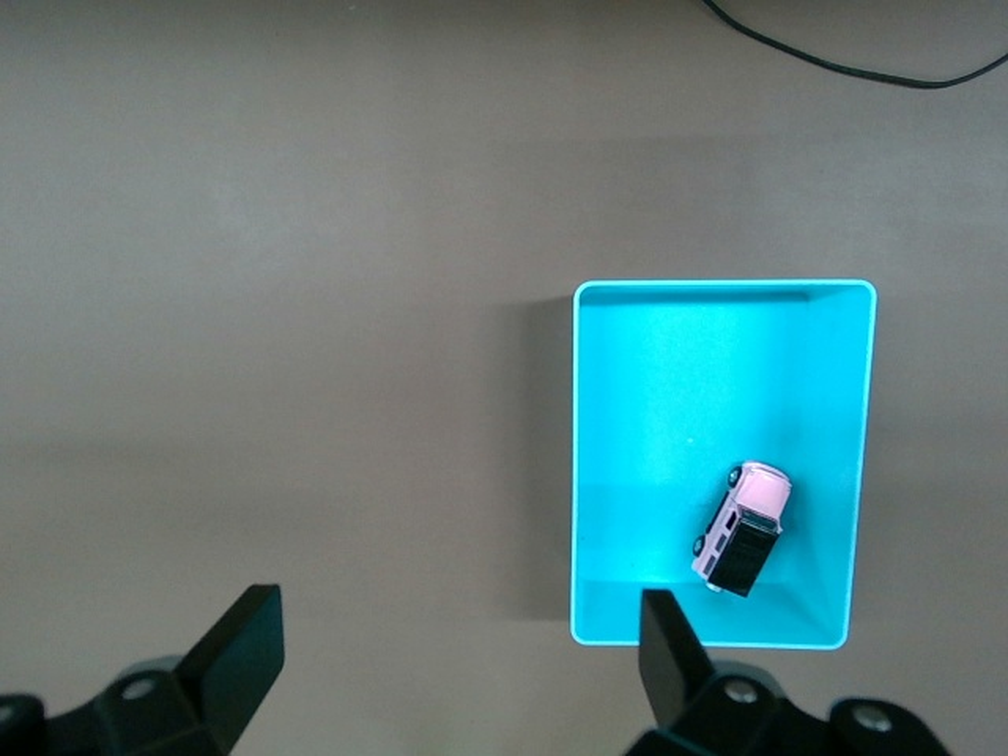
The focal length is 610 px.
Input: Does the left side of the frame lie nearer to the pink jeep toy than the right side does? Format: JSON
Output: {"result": "no"}
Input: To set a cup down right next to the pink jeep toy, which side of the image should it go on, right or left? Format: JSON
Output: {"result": "right"}
